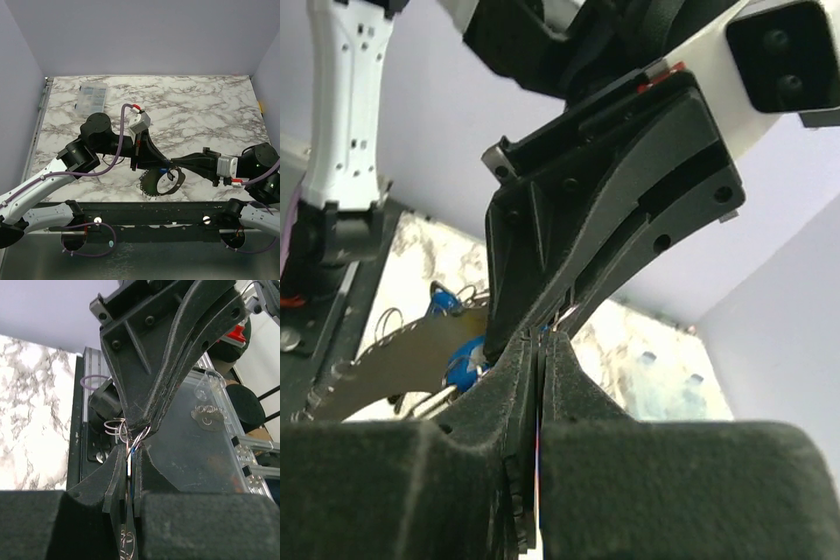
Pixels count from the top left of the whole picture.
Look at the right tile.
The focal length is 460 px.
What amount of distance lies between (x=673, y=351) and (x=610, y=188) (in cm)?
82.7

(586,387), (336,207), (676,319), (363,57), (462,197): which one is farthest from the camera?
(676,319)

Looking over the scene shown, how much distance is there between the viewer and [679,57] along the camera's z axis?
0.180 metres

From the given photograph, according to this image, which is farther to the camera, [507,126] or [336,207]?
[507,126]

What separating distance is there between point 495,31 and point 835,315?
30.93 inches

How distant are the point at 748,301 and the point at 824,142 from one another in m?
0.353

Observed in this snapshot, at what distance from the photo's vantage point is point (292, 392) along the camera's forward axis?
47.0cm

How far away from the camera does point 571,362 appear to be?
0.112 meters

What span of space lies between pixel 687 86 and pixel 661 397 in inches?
26.55

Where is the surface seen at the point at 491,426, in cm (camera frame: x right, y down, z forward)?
(-1.1, 2.4, 7.4)

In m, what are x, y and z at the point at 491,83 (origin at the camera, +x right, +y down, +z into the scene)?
(-0.104, -0.298, 0.694)

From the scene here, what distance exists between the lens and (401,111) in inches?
28.02

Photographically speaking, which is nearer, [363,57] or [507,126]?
[363,57]

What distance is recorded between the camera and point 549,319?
164mm

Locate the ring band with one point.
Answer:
(381, 350)

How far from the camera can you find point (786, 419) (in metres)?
0.819

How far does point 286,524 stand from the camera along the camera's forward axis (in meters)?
0.029

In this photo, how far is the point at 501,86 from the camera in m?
0.699
